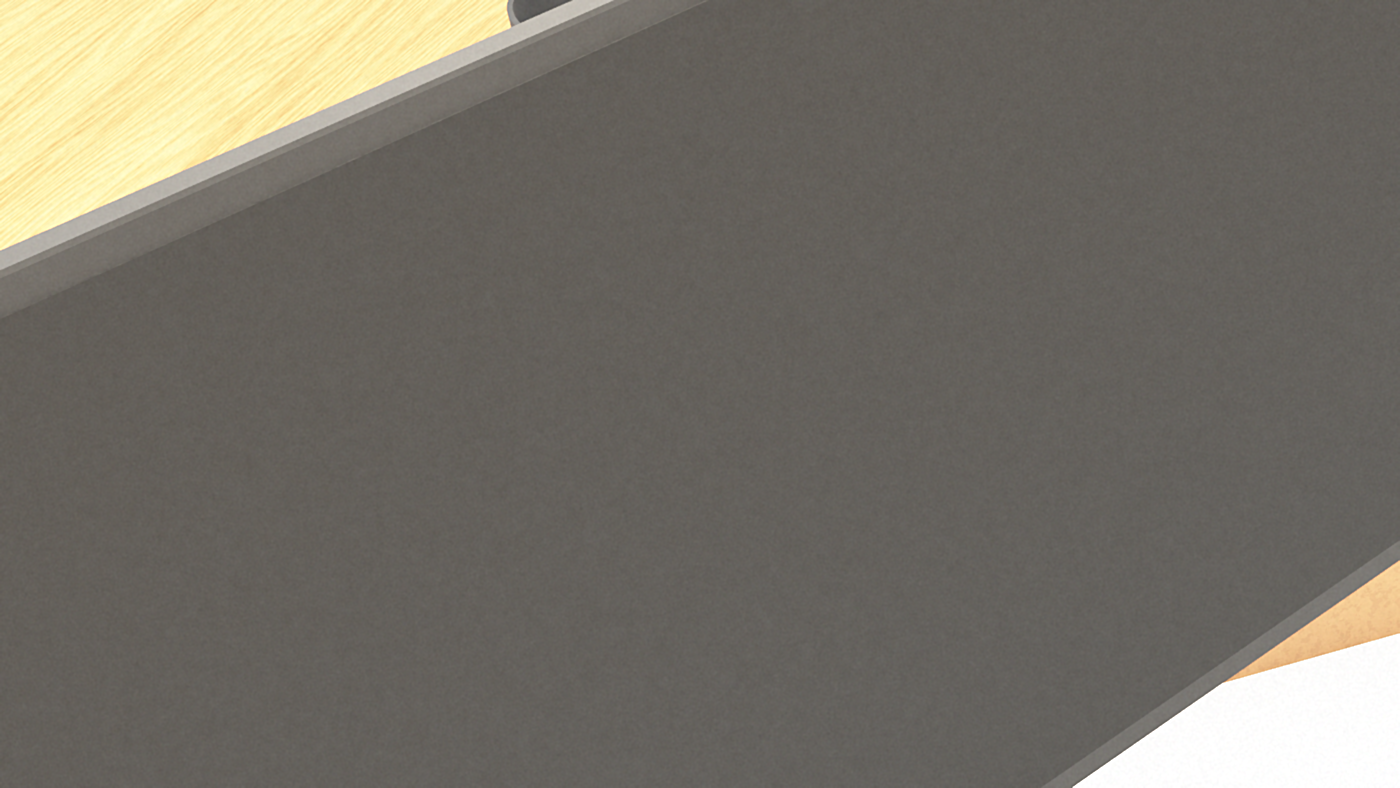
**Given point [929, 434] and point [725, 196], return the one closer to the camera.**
Point [725, 196].

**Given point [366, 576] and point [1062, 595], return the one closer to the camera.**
Point [366, 576].

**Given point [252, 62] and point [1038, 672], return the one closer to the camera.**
Point [1038, 672].

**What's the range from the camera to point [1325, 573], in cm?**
Roughly 90.6 cm.

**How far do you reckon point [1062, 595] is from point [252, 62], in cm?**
Roughly 206.4 cm.

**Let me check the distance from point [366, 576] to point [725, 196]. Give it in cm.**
Roughly 11.9 cm.

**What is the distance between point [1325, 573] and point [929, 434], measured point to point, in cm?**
Roughly 24.2 cm.

